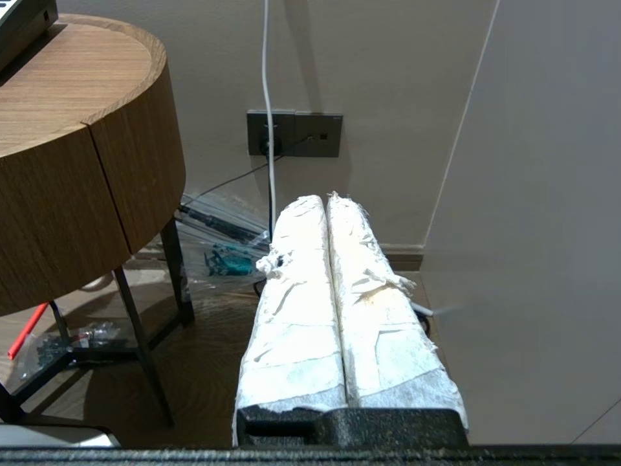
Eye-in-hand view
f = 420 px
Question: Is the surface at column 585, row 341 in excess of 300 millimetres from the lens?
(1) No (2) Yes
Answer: 2

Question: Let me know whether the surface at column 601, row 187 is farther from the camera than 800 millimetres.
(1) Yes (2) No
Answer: 2

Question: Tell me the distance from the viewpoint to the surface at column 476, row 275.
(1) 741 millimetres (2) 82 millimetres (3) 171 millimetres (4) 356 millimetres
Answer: 1

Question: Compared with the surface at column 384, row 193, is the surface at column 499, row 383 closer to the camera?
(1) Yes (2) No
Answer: 1

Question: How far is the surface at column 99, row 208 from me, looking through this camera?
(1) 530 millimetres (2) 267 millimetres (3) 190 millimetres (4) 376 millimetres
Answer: 4

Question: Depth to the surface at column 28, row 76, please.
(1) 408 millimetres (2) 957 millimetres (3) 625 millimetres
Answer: 1

